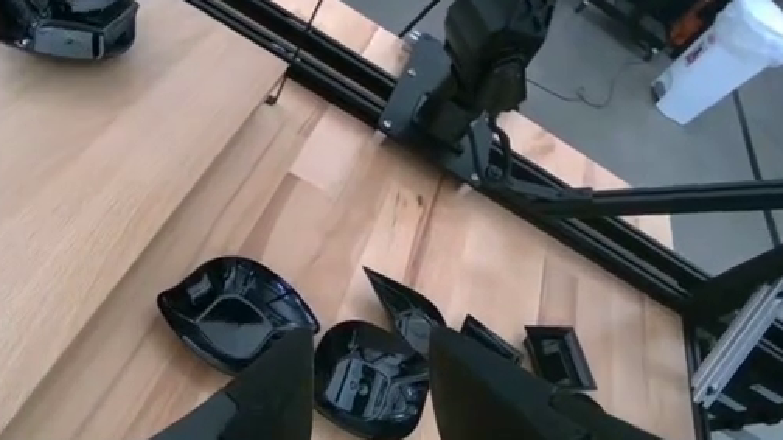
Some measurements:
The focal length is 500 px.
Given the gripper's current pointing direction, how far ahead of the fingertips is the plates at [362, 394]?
Around 198 mm to go.

